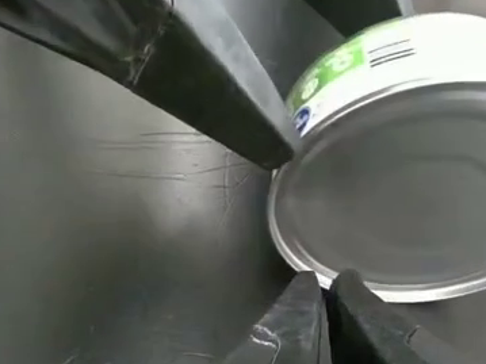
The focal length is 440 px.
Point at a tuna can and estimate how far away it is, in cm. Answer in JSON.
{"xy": [440, 187], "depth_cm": 11.6}
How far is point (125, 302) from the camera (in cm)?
14.4
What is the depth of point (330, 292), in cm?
9.8
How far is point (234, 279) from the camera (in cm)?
15.4
